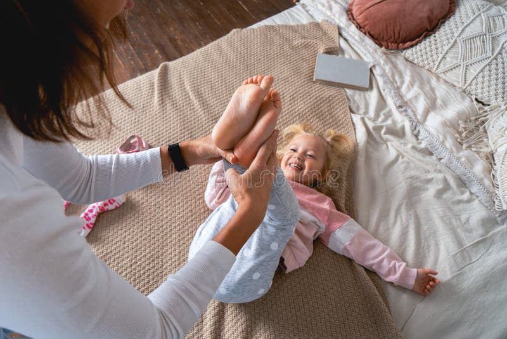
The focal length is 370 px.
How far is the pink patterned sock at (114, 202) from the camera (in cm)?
109.1
